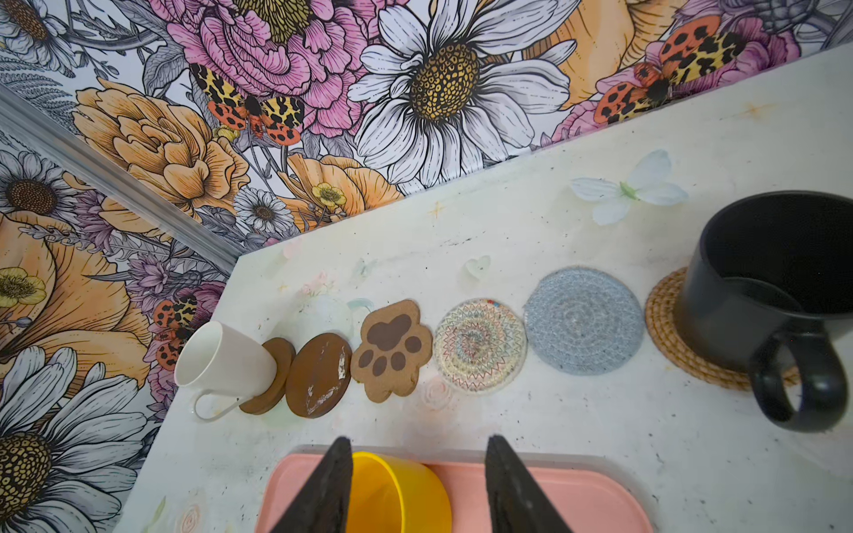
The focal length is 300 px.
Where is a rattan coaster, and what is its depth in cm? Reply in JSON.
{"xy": [671, 345], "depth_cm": 25.4}
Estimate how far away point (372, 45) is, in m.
0.377
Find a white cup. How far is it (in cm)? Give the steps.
Pixel: (226, 365)
Edges: (199, 327), (243, 402)
Apparent span = √((243 - 199)² + (402 - 327)²) = 87 px
Real span ≈ 11.2 cm
Depth = focal length × real span / apparent span = 300 × 11.2 / 87 = 38.6 cm
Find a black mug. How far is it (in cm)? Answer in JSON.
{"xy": [753, 282], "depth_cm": 23.8}
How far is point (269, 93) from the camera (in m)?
0.437
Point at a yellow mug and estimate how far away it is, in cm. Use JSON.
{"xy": [410, 506], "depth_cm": 20.4}
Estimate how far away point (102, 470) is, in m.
0.508
